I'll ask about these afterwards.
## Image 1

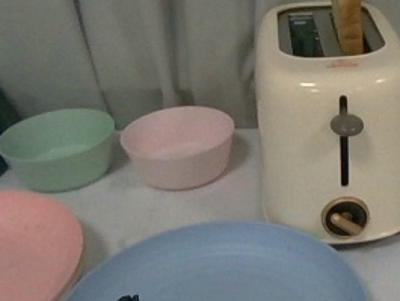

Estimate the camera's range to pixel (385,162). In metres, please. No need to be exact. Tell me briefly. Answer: Pixel (385,162) sits about 0.46 m away.
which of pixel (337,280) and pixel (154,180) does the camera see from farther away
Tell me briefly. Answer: Pixel (154,180) lies farther out.
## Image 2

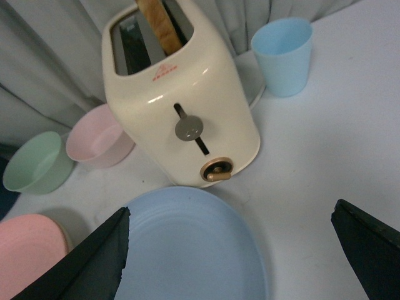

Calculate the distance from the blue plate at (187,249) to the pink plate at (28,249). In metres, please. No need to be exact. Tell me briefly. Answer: I get 0.25 m.
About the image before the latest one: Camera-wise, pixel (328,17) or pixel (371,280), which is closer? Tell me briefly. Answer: Pixel (371,280) sits closer.
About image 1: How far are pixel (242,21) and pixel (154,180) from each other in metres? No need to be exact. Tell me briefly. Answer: Just about 0.19 m.
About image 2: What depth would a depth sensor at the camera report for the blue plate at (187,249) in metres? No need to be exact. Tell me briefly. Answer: It's about 0.28 m away.
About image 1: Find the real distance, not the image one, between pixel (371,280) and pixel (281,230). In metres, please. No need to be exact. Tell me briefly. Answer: I'd say 0.08 m.
